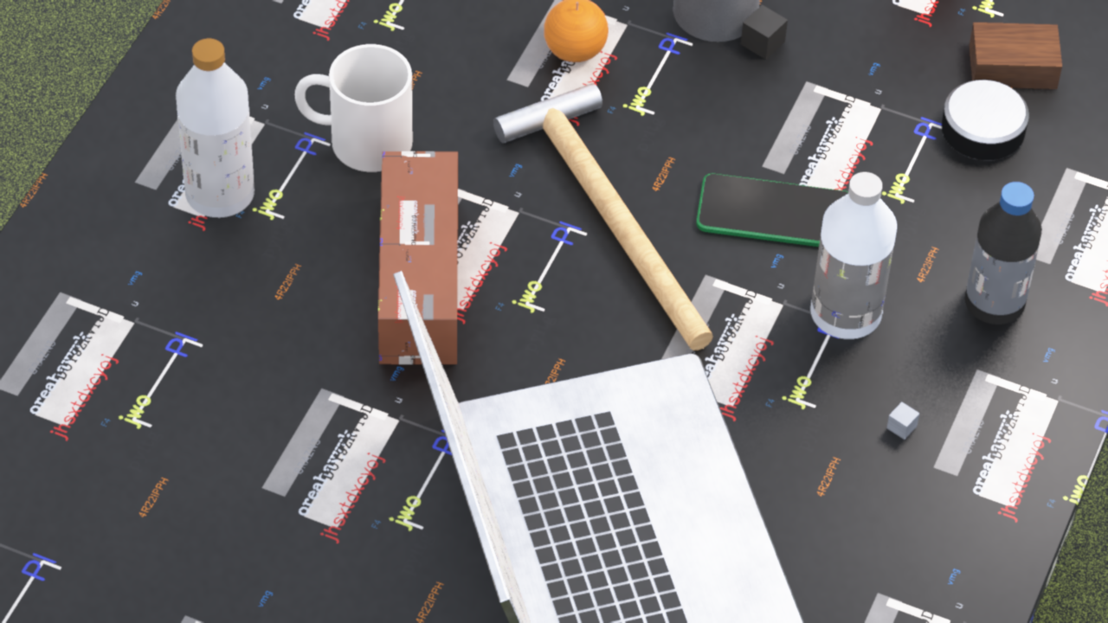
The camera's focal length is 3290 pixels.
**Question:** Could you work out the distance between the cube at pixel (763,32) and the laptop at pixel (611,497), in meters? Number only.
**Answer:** 0.59

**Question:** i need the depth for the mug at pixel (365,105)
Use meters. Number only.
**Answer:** 3.21

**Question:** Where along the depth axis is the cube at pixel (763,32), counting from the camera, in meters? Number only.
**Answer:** 3.37

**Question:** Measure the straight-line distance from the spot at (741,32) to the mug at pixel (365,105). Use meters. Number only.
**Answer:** 0.44

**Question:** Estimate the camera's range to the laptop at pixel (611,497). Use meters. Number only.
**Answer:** 3.03

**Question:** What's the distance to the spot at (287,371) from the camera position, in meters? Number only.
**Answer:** 3.13

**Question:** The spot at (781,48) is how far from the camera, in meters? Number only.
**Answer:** 3.40

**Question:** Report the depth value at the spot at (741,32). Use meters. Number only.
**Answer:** 3.41

